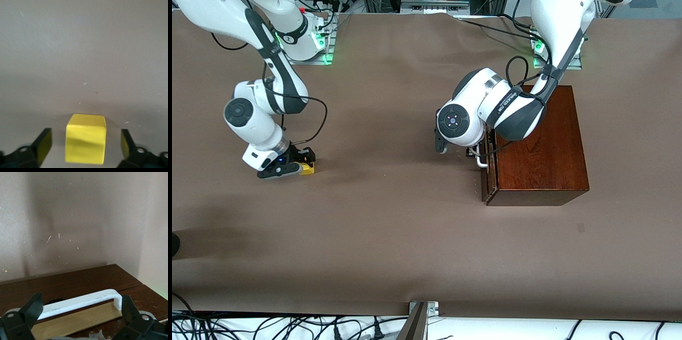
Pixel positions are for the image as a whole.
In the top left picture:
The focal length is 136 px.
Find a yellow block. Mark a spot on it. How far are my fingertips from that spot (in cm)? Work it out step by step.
Where the fingertips would meet: pixel (87, 133), depth ≈ 16.4 cm
Yellow block: pixel (86, 142), depth ≈ 16.0 cm
Ahead = object depth - fingertip depth = 16.0 - 16.4 = -0.4 cm
Right of the fingertips ≈ -0.1 cm
Down from the fingertips ≈ 1.0 cm
Straight-line distance = sqrt(ahead^2 + right^2 + down^2) = sqrt((-0.4)^2 + (-0.1)^2 + 1.0^2) = 1.1 cm
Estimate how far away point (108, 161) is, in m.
0.214
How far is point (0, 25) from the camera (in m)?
0.200
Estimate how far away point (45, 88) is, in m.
0.206
